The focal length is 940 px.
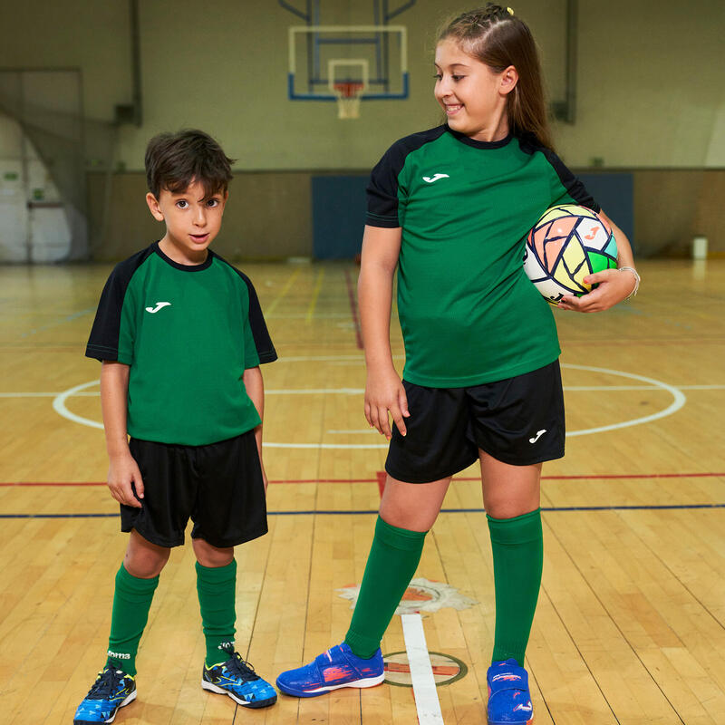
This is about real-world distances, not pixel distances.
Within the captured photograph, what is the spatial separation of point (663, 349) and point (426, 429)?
5.95 m

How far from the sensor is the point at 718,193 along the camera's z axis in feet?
61.5

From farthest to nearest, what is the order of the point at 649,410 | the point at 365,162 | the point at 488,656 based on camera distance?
the point at 365,162 > the point at 649,410 > the point at 488,656

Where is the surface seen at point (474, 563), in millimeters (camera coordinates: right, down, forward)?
(346, 620, 2895)

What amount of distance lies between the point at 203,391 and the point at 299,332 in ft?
22.3

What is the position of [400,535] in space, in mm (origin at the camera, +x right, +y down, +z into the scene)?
(80, 367, 1992)

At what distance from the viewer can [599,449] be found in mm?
4297

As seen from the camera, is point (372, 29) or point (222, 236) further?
point (222, 236)

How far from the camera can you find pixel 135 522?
1.95 m

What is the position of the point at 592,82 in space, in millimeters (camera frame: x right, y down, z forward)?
(4473, -5444, 18250)

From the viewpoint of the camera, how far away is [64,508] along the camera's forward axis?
11.5 ft

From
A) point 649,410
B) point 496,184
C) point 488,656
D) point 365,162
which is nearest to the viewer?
point 496,184

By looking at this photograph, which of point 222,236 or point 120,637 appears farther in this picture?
point 222,236

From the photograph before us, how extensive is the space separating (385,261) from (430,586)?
1206mm

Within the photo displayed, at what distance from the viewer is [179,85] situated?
18000mm

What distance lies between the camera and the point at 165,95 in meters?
18.0

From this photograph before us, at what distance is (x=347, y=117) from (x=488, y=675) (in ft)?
50.7

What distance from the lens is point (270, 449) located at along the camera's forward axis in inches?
173

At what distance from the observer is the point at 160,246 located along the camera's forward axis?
1964 mm

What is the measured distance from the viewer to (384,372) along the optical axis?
1.88 metres

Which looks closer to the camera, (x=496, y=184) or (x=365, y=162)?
(x=496, y=184)

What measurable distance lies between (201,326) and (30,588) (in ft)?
4.12

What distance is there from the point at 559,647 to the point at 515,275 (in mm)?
994
